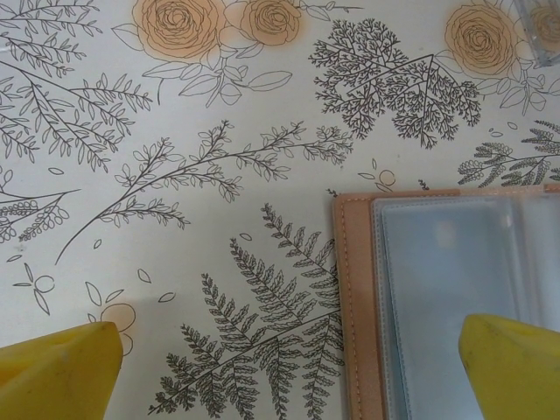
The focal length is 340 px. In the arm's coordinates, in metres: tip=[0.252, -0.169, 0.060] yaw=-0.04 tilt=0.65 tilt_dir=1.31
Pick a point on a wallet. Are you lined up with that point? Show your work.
Wallet: at (429, 258)
Where the gripper would land, going straight down: (270, 315)
Offset right in the picture: about 0.070 m
Offset up in the picture: about 0.022 m
Picture right, in the arm's axes = (cos(yaw), sin(yaw)) = (cos(-0.04), sin(-0.04)) = (0.999, -0.040)
Picture up, in the arm's axes = (-sin(yaw), cos(yaw)) = (0.040, 0.999)
Move = offset right * picture right + offset up * picture up = 0.070 * (0.999, -0.040) + 0.022 * (0.040, 0.999) = (0.071, 0.019) m
New position = tip + move = (0.252, -0.169) + (0.071, 0.019) = (0.323, -0.150) m
Length of the move = sqrt(0.071^2 + 0.019^2) = 0.073 m
Lined up (within 0.02 m)? 0.073 >= 0.02, so no
